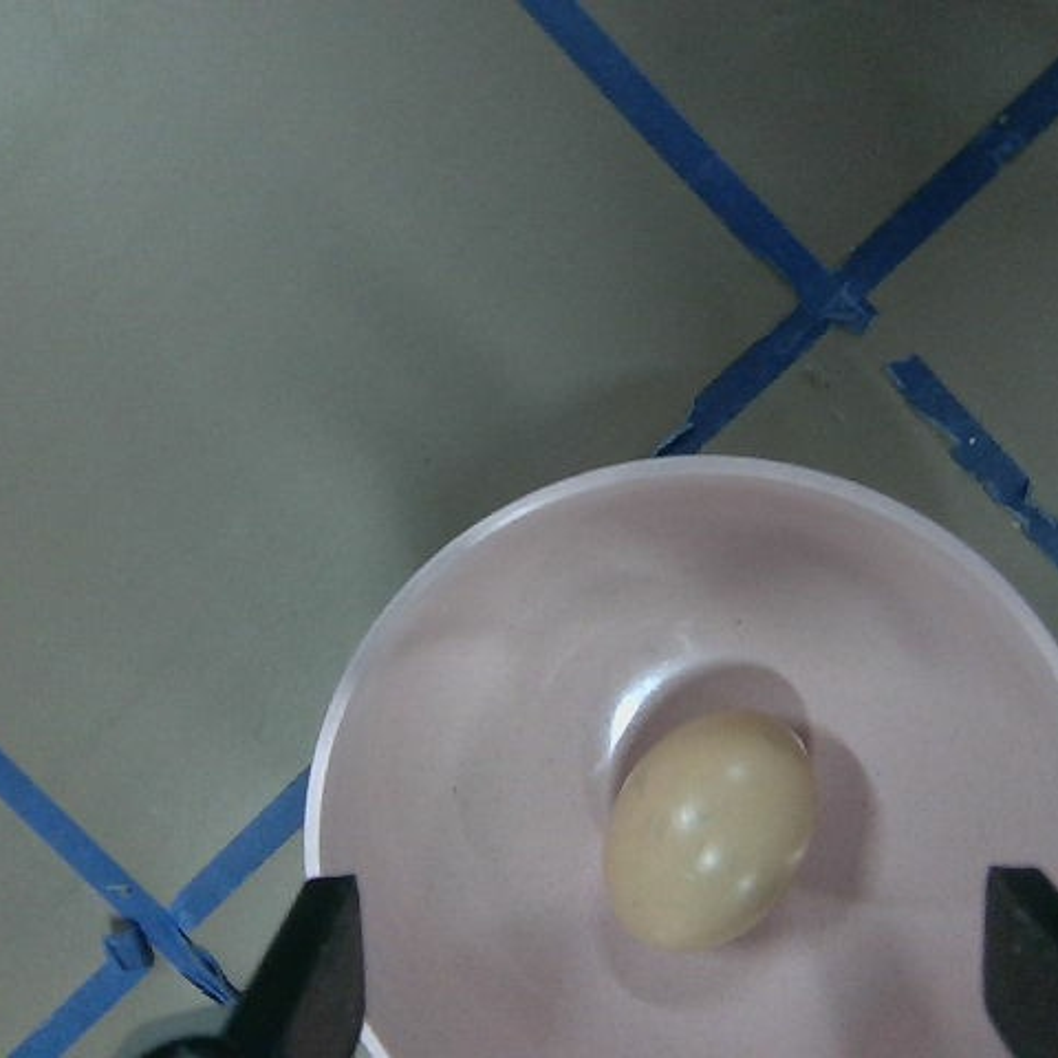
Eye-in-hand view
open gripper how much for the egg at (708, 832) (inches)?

1.8

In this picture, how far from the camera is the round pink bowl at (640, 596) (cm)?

24.1

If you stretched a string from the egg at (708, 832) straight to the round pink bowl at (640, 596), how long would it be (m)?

0.055

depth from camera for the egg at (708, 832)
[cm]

22.1

